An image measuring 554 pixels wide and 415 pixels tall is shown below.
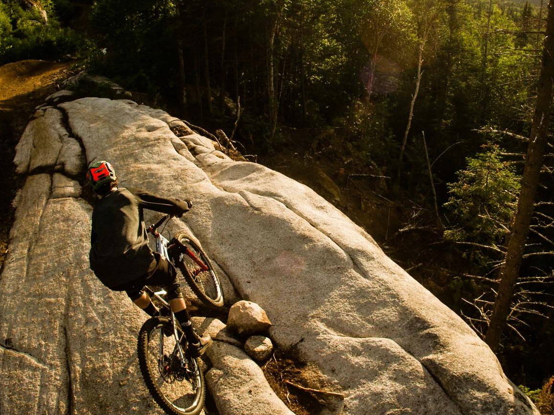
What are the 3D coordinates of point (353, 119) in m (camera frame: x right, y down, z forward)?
(6.13, -6.99, 36.06)

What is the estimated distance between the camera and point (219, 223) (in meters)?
11.0

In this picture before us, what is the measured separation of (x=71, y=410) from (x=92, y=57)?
18.2 m

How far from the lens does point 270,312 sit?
9.16 meters

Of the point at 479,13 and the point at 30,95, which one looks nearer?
the point at 30,95

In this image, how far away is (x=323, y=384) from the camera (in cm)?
795

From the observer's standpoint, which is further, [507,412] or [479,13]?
[479,13]

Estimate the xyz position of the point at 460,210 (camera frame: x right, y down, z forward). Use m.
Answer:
(9.14, 0.11, 22.53)

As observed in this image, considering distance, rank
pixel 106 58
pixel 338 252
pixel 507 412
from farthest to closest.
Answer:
pixel 106 58 > pixel 338 252 > pixel 507 412

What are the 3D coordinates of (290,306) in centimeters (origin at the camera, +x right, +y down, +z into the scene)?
(32, 178, 919)

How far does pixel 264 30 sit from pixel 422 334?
20484 mm

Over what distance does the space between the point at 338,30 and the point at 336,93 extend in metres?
5.20

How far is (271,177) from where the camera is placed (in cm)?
1258

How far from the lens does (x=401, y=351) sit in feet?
26.3

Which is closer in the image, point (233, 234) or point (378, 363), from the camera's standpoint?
point (378, 363)

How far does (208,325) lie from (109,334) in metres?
1.63

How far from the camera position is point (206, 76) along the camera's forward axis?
23502 mm

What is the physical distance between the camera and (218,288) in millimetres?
9130

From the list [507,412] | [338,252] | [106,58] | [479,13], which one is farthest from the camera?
[479,13]

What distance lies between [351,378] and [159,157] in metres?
8.09

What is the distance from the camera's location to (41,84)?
825 inches

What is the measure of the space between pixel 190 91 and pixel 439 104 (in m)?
21.2

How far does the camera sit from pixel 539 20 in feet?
52.0
